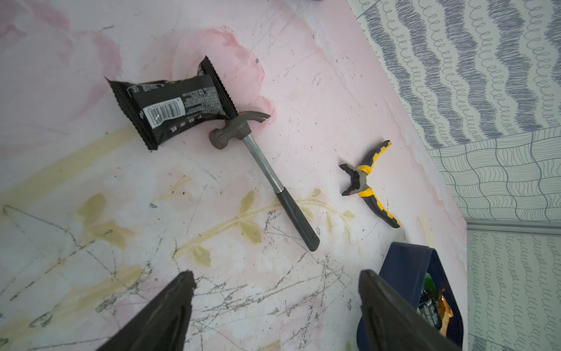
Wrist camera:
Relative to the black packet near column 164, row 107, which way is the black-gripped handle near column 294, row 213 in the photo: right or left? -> Right
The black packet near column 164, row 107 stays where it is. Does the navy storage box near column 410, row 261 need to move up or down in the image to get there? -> Up
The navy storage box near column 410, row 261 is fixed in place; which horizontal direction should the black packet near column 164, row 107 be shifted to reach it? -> Right
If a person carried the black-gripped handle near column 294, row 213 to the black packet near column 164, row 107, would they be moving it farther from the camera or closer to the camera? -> Closer
